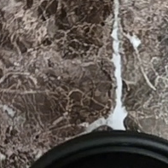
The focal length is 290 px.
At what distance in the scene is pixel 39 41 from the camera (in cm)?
21.7

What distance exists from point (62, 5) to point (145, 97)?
0.092 metres

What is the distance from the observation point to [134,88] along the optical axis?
0.679 ft

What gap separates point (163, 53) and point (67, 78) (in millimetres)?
72

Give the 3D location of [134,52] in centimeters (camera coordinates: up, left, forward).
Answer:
(2.3, -3.6, 20.7)

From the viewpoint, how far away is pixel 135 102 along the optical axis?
207 millimetres

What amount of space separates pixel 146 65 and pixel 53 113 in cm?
7.6

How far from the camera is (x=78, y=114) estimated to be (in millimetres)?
212

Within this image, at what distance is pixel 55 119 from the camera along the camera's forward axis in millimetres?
214

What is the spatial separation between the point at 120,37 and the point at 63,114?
0.228 feet

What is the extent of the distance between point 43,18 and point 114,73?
0.068 meters

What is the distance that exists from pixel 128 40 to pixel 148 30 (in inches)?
0.64

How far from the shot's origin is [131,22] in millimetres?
208

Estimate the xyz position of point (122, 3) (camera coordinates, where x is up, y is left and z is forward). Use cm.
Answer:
(5.9, -2.8, 20.9)

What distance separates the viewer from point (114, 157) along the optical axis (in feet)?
0.313

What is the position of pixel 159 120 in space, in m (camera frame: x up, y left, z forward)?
(-0.026, -0.054, 0.204)

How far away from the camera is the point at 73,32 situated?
0.214 metres

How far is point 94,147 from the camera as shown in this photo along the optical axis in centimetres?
9.9
